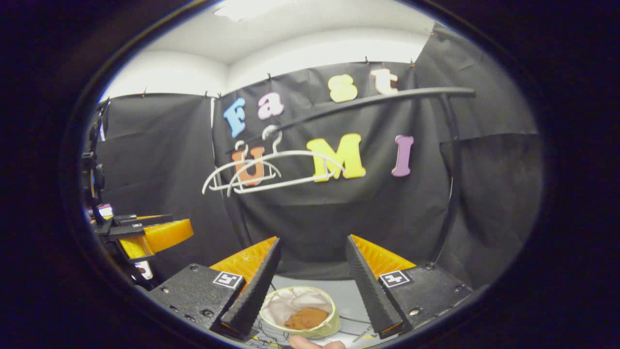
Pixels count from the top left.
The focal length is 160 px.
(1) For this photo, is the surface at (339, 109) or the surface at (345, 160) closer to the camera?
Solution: the surface at (339, 109)
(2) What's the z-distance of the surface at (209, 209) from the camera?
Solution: 1.019 m
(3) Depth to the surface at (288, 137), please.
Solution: 1.014 m
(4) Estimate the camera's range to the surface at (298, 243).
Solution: 1.111 m
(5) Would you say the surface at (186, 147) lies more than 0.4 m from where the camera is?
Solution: yes
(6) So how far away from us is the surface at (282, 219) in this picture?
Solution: 1.096 m
